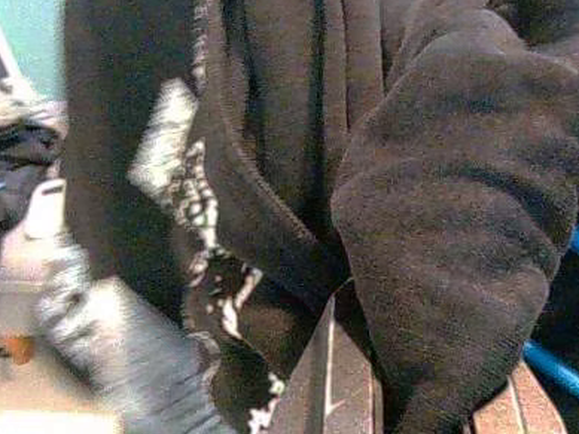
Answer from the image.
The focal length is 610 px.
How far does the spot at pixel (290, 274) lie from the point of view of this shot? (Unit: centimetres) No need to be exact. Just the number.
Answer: 10
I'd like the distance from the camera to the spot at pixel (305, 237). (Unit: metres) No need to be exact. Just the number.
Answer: 0.10
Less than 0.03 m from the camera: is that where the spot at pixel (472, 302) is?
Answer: No
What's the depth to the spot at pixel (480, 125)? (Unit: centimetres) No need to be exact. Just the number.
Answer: 8
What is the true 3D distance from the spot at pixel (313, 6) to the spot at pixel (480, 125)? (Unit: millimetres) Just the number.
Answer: 50
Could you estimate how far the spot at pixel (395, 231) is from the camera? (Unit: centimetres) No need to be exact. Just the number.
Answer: 7
